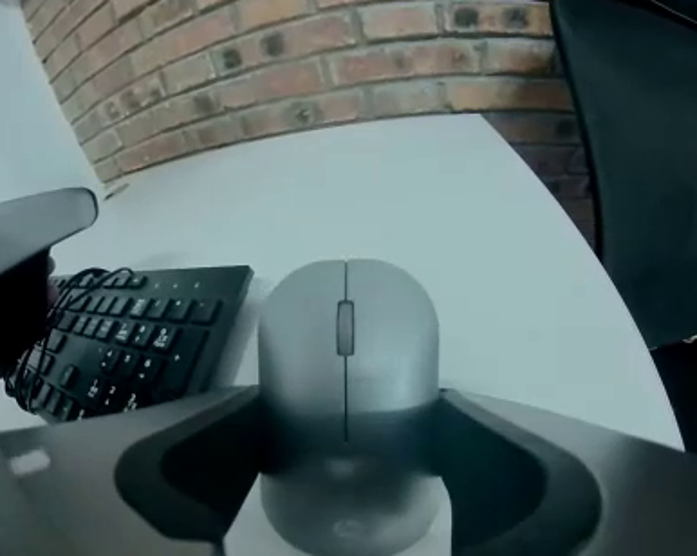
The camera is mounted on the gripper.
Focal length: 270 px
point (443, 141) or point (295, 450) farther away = point (443, 141)
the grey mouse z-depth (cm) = 7.8
